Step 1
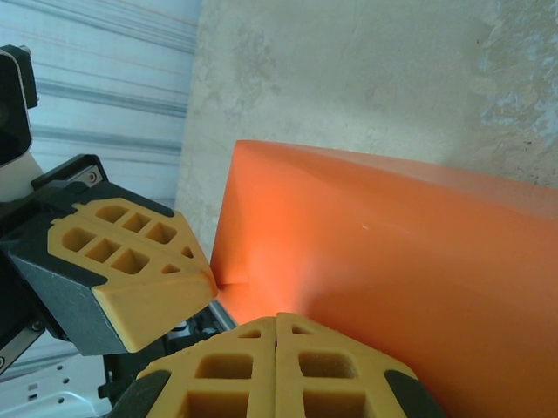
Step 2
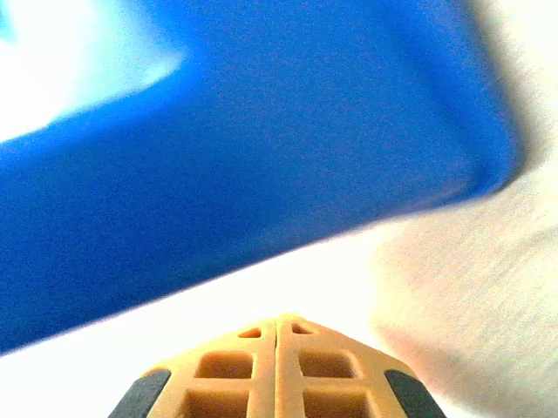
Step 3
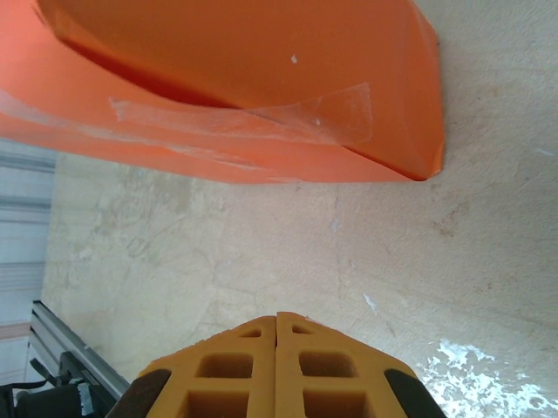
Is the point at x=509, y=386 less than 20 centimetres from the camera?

yes

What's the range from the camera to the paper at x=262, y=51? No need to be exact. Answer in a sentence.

From the viewpoint of this photo, the paper at x=262, y=51 is 7 centimetres away.

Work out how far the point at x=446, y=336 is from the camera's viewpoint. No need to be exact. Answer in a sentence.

Looking through the camera, the point at x=446, y=336 is about 15 centimetres away.

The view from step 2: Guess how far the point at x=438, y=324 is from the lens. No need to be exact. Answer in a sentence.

The point at x=438, y=324 has a depth from the camera of 7 centimetres.

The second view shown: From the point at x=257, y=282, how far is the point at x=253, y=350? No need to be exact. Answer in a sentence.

The actual distance between the point at x=257, y=282 and the point at x=253, y=350 is close to 7 centimetres.

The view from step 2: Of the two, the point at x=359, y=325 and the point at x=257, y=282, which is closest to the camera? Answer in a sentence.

When the point at x=359, y=325 and the point at x=257, y=282 are compared by distance to the camera, the closer is the point at x=359, y=325.

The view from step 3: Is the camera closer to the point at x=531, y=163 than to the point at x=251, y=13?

no

